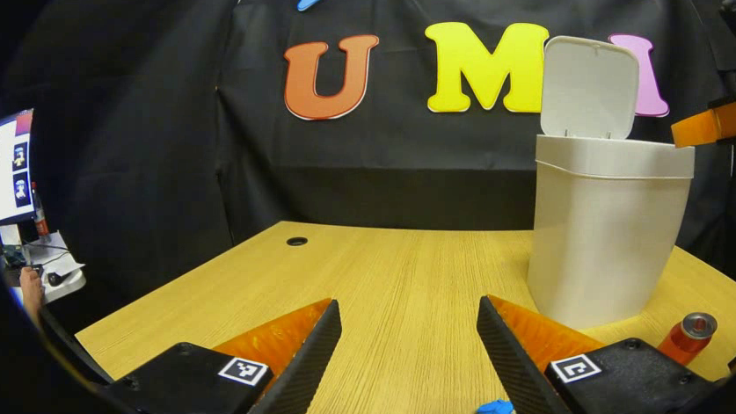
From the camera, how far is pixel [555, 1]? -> ~45.6 cm
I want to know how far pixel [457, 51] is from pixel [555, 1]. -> ~39.2 cm
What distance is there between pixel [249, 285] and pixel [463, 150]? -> ~57.5 cm
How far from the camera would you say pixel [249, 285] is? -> ~45.6 cm
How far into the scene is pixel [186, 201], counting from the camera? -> ~71.6 cm
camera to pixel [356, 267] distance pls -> ~52.6 cm
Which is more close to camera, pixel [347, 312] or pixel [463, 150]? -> pixel [347, 312]
